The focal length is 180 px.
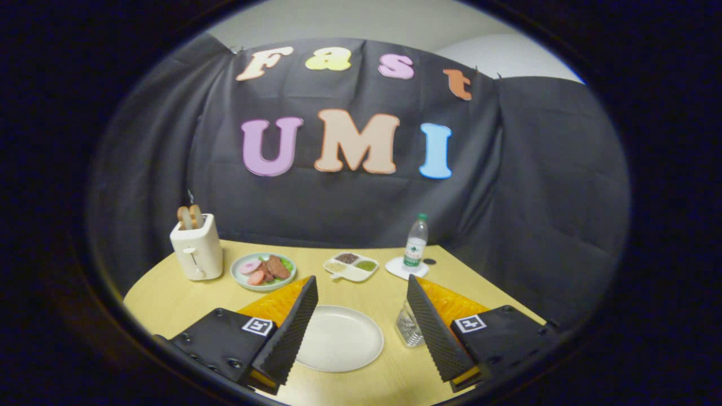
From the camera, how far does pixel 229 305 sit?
0.919 ft

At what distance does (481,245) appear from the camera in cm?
103.9

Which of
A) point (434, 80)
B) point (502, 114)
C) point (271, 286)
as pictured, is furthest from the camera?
point (502, 114)

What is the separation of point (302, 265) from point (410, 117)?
0.84 metres

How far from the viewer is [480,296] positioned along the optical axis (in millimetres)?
449

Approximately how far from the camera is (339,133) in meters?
0.71

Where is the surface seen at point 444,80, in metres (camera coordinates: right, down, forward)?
(0.435, -0.817, 0.697)

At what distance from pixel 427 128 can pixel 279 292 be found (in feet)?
3.06

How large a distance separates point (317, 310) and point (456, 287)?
449 mm

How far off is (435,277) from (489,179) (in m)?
0.77

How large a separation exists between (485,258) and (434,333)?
1305mm

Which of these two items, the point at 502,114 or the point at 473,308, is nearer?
the point at 473,308

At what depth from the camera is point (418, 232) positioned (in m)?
0.59

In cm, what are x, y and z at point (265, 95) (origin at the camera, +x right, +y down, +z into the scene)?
(-43.0, -57.0, 55.9)

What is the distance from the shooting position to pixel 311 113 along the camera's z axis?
0.65m

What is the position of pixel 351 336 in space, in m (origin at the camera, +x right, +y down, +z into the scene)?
(-0.028, 0.282, 0.278)

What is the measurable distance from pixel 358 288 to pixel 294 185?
1.749 ft

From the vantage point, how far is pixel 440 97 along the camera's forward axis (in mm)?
730

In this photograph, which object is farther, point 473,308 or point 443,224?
point 443,224

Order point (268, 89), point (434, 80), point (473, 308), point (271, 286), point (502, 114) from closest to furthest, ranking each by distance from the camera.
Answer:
point (473, 308), point (271, 286), point (268, 89), point (434, 80), point (502, 114)

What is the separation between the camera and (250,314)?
0.07 metres

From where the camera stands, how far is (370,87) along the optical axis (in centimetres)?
65.0
